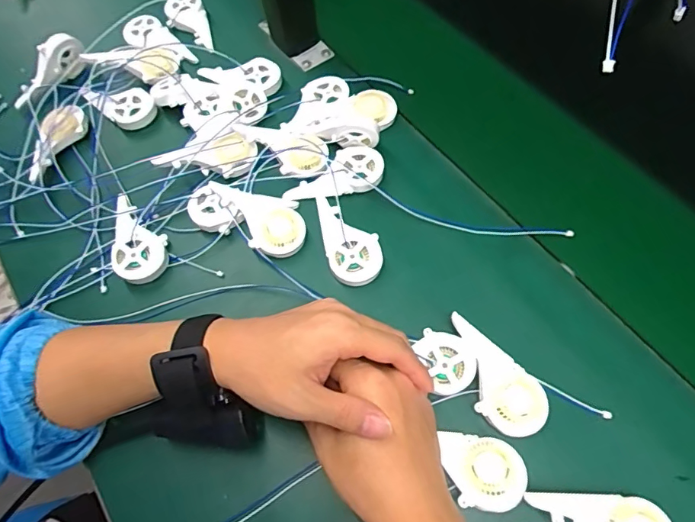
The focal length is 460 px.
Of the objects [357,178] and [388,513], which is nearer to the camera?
[388,513]

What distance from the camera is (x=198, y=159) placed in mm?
436

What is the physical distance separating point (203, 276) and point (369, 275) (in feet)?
0.473

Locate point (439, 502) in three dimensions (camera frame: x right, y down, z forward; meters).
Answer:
(0.052, 0.136, 0.260)

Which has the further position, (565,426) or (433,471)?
(565,426)

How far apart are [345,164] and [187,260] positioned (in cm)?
16.5

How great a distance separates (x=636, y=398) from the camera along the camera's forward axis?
33.2cm

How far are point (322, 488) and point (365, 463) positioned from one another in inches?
3.00

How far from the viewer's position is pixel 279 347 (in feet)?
0.917

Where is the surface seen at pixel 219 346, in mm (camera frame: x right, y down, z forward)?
(-80, 53, 287)

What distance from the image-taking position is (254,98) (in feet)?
1.510

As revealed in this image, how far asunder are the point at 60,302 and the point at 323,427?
0.256 meters

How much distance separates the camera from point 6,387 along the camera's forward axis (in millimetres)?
290

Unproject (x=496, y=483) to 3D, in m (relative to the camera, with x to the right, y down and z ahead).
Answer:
(0.097, 0.145, 0.301)

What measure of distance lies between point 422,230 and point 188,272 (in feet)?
0.682

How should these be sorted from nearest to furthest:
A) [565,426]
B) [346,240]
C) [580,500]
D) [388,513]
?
[388,513] → [580,500] → [565,426] → [346,240]

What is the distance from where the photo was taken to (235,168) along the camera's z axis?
436 millimetres

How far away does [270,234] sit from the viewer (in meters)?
0.401

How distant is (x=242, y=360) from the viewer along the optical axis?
279 millimetres

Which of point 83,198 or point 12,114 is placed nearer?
point 83,198

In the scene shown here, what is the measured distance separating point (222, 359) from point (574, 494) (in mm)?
240

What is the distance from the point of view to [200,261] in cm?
40.6

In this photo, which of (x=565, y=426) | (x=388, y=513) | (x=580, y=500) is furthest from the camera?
(x=565, y=426)
